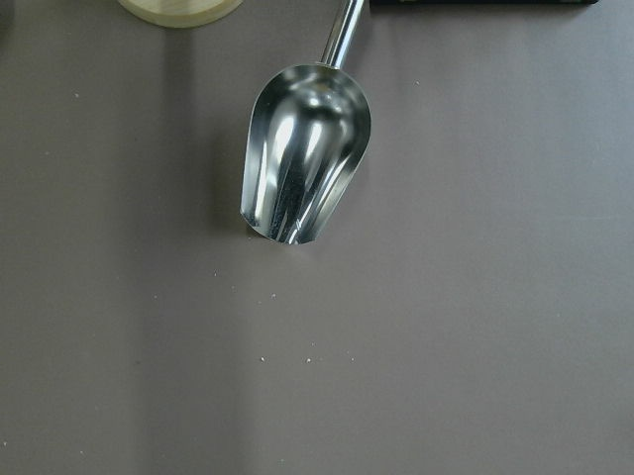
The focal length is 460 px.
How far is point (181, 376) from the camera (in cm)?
39.2
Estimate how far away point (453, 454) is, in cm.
39.3
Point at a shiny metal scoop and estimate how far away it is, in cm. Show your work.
Location: (302, 163)
Edges: (251, 112), (369, 128)
Size in the image = √((369 − 251)² + (128 − 112)²) = 119 px
Real size ≈ 9.5 cm
Distance from the camera = focal length × real size ÷ size in the image = 460 × 9.5 ÷ 119 = 36.7 cm
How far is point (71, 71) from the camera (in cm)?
40.4
